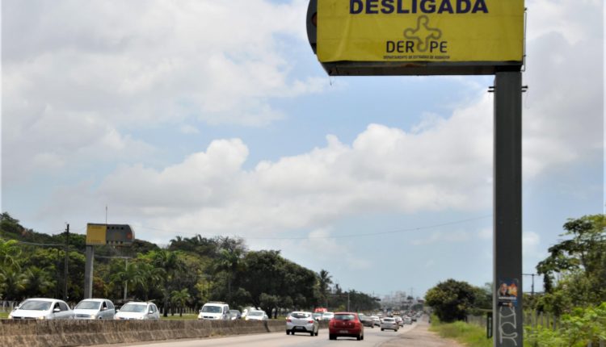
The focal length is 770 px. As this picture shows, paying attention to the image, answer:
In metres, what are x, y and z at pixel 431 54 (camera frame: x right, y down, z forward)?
(2.57, -2.39, 15.36)

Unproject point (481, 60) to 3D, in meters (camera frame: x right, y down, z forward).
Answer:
(3.57, -2.27, 15.32)

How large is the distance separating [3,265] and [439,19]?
72955 millimetres

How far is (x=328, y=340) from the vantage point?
122ft

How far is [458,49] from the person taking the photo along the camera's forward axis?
1538 centimetres

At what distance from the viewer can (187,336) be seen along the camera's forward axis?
116 feet

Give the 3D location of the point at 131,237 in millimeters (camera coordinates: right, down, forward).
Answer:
(-16246, 6078, 72438)

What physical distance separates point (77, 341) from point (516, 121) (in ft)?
53.3

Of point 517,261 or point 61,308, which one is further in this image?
point 61,308

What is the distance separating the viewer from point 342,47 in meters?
15.8

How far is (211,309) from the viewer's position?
49.2m

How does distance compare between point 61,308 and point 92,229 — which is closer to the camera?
point 61,308

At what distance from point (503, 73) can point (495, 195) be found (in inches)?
101

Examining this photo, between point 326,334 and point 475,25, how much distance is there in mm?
36885

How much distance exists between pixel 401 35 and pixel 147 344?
1698 centimetres

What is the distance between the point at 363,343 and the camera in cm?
3591

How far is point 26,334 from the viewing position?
21.2 meters

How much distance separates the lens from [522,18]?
15.4 meters

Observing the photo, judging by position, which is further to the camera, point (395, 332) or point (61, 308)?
point (395, 332)

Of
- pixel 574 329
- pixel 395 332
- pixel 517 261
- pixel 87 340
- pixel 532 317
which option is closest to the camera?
pixel 517 261

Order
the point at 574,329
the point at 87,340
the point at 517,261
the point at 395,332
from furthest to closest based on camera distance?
the point at 395,332 → the point at 87,340 → the point at 574,329 → the point at 517,261

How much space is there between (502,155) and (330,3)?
4.66 metres

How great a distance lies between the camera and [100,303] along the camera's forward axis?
37000 millimetres
